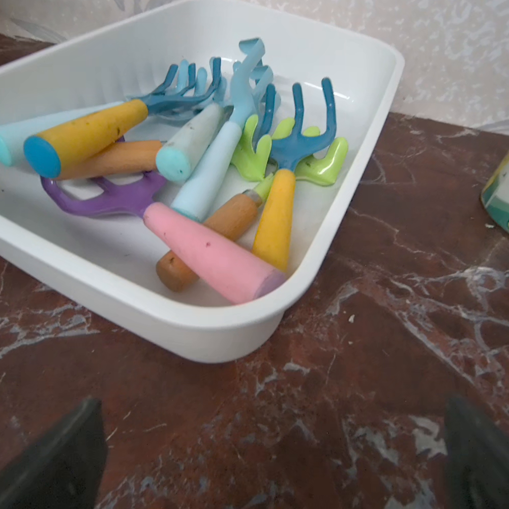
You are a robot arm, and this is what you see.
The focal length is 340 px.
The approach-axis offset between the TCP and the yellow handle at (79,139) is 14.9 cm.
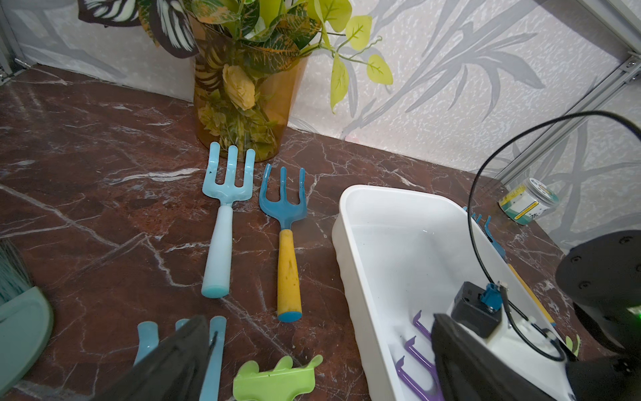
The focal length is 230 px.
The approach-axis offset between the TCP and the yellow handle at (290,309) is 9.3 cm.
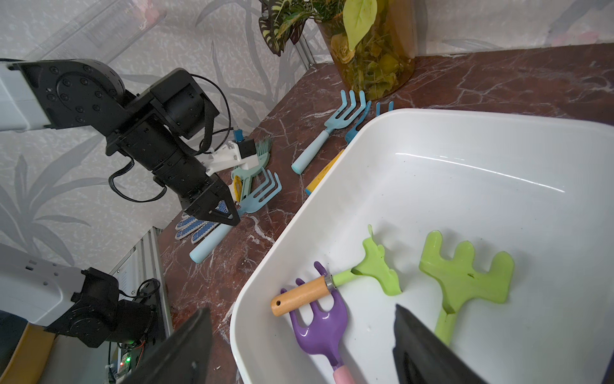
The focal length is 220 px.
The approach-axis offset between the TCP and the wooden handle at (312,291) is 12.7 cm.
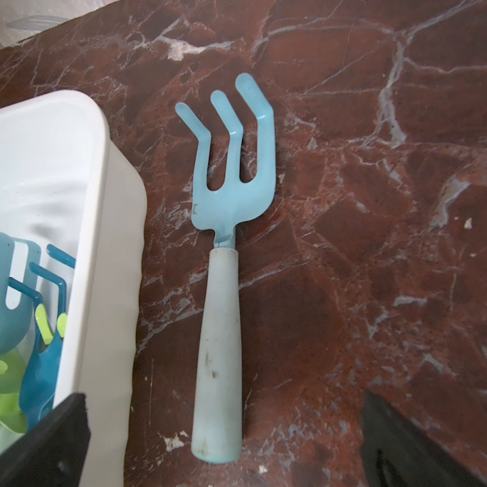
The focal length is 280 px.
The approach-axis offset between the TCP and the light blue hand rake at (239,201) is 11.1 cm.
